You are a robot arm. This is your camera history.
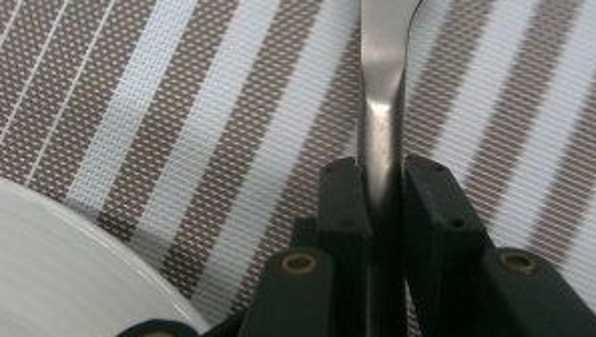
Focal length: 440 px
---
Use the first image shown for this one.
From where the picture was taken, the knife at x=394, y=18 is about 96 millimeters away.
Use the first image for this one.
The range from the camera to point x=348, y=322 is 74 millimeters.
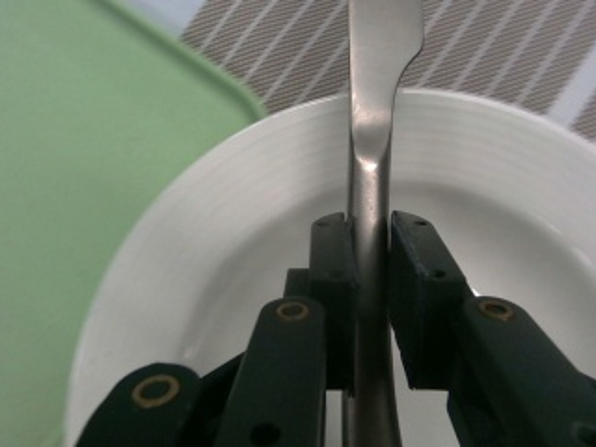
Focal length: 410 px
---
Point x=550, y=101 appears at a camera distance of 164 millimeters.
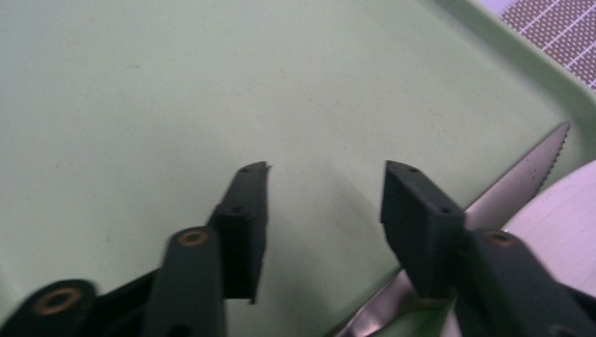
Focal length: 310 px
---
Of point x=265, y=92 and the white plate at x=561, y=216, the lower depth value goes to the white plate at x=561, y=216.
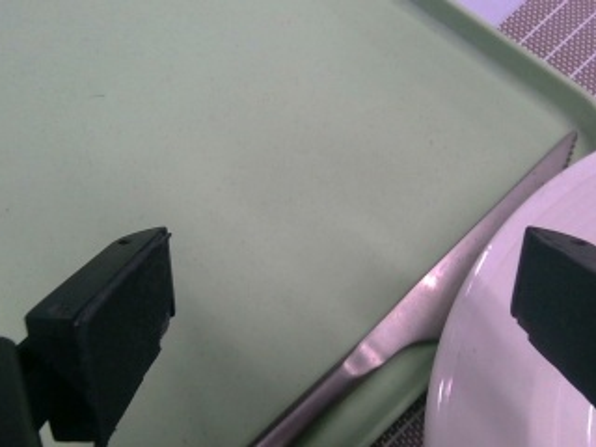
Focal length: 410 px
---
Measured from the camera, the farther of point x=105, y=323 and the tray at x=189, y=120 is the tray at x=189, y=120.
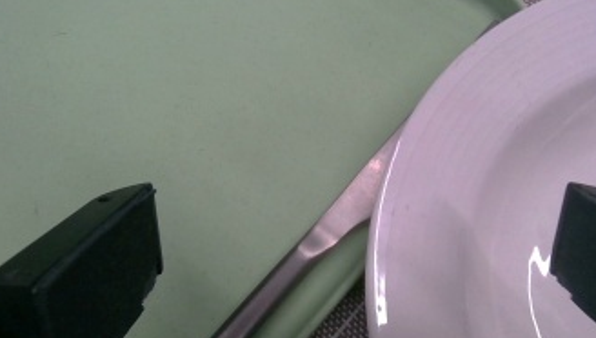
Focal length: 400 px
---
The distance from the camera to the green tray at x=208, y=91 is 183 millimeters.
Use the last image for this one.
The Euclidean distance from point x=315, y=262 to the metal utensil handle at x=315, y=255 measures 3 millimeters.
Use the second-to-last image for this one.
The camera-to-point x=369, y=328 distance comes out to 153 millimeters.
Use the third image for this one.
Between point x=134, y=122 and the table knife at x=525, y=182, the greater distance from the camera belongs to point x=134, y=122.
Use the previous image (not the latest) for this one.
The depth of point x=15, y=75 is 209 millimeters.
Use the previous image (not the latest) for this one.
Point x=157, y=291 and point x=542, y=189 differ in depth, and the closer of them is point x=157, y=291.
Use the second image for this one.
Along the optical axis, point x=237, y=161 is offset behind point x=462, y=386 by 72 millimeters.
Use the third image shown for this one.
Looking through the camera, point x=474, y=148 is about 137 millimeters away.
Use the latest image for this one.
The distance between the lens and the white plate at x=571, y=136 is 135 millimeters.
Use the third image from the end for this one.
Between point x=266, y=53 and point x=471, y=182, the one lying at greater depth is point x=266, y=53.
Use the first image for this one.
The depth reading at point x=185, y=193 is 130 millimeters.
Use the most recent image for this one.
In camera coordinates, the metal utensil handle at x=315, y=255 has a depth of 151 millimeters.
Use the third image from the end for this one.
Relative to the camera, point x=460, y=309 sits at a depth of 69 millimeters.
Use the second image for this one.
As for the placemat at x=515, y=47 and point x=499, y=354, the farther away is the placemat at x=515, y=47.
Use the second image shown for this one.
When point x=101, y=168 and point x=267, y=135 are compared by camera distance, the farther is point x=101, y=168.
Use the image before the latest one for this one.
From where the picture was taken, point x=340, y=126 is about 176 millimeters away.
